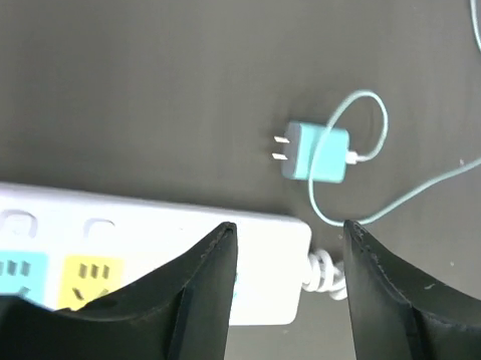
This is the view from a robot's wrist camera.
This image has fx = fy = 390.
> Camera view: the white power strip left or right of the gripper?
left
> How far forward, along the gripper's axis, is the plug seen at [299, 139] from the tips of the jaws? [centimeters] Just the number.
12.5
> How far do I need to slide sideways to line up with the plug seen at [299, 139]? [centimeters]
right by 0.8
